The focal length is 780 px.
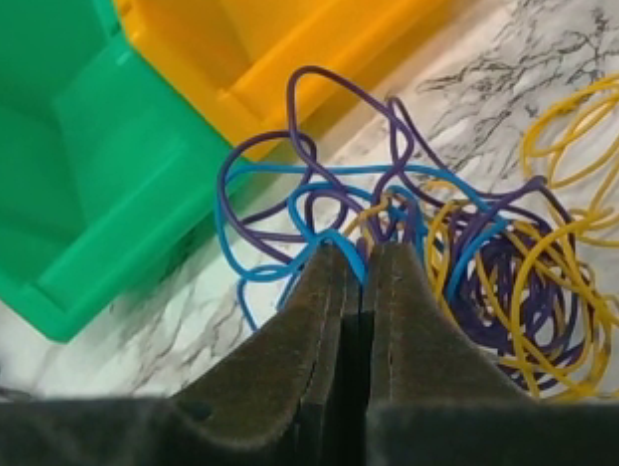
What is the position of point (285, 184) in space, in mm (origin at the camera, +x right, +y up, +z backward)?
(-10, 21, -341)

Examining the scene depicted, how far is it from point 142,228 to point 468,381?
264mm

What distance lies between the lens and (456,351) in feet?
0.301

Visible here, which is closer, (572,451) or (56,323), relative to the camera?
(572,451)

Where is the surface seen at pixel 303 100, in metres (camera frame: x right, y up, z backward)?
(-0.002, 0.052, -0.303)

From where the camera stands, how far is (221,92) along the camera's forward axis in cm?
30.5

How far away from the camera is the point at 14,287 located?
34.5cm

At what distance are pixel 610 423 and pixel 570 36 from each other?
26.9cm

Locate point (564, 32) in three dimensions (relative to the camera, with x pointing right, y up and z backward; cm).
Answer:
(9.5, 7.4, -27.7)

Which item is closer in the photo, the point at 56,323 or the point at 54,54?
the point at 56,323

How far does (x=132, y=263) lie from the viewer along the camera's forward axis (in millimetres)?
338

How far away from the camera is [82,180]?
425 millimetres

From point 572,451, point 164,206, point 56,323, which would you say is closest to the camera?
point 572,451

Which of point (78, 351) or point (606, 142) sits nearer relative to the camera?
point (606, 142)

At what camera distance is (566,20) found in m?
0.278

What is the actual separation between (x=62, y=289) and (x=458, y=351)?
0.281 m

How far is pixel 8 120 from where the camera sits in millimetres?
420

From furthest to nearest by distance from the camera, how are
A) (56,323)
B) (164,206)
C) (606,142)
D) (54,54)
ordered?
(54,54), (56,323), (164,206), (606,142)

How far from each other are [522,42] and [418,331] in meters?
0.218

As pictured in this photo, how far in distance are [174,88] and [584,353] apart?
17.9cm

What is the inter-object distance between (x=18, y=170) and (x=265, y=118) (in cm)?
15.5

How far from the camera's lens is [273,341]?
3.86 inches

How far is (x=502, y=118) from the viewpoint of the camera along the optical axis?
283mm
